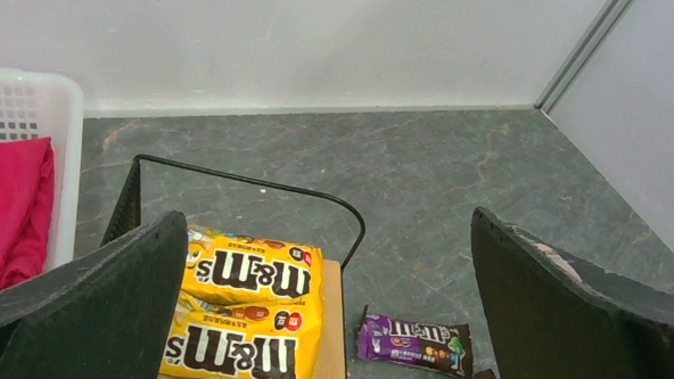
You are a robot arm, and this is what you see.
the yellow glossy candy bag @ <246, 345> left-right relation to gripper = left
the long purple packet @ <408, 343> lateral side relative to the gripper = right
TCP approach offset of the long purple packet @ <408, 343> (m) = 0.097
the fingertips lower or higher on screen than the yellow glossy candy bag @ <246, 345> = higher
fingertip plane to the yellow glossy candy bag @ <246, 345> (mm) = 19
